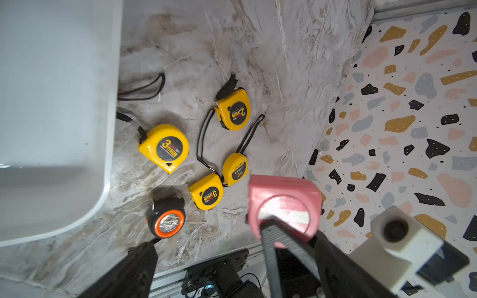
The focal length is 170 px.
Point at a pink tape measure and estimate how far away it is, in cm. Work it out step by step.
Position in the image: (285, 198)
Opposite edges: (249, 206), (321, 210)
Apparent size = sqrt((321 - 249)**2 + (210 - 206)**2) = 72 px
Physical size ~ 5.6 cm
Depth = focal length * physical size / apparent size = 170 * 5.6 / 72 = 13.2 cm
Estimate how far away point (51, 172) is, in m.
0.182
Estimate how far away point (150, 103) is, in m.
0.219
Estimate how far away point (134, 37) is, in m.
0.186
